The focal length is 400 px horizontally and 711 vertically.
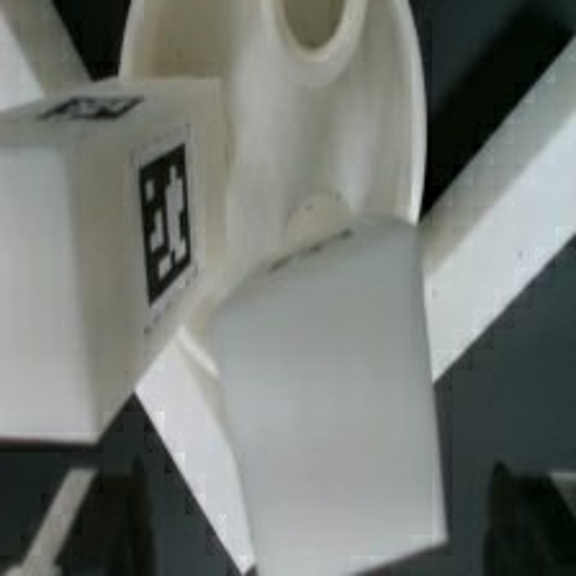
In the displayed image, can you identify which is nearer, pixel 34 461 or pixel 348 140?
pixel 348 140

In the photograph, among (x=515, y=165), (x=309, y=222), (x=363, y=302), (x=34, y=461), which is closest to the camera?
(x=363, y=302)

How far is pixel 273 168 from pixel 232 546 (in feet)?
0.29

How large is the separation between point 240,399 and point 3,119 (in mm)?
67

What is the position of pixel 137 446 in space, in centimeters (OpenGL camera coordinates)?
(-7.5, -4.4, -19.7)

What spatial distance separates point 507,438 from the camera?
184mm

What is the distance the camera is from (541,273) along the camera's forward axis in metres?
0.17

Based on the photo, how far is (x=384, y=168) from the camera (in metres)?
0.15

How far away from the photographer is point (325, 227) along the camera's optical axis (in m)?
0.15

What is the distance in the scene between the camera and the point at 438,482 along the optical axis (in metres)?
0.08

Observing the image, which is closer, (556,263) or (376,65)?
(376,65)

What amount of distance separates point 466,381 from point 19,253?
16.7 cm

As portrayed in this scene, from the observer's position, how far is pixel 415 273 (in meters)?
0.07

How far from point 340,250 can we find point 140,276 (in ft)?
0.17

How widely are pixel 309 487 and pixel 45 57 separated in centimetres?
13.0

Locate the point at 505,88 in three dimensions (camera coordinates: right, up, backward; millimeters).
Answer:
(80, 41, -152)

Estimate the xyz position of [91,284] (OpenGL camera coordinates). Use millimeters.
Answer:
(-41, 0, -83)

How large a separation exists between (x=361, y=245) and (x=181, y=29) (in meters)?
0.10

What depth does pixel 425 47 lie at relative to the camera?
0.497ft

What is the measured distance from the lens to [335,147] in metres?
0.15

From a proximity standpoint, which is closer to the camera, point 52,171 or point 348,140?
point 52,171

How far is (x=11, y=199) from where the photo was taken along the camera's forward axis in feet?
0.25

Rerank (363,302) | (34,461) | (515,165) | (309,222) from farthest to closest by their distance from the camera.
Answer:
1. (34,461)
2. (309,222)
3. (515,165)
4. (363,302)
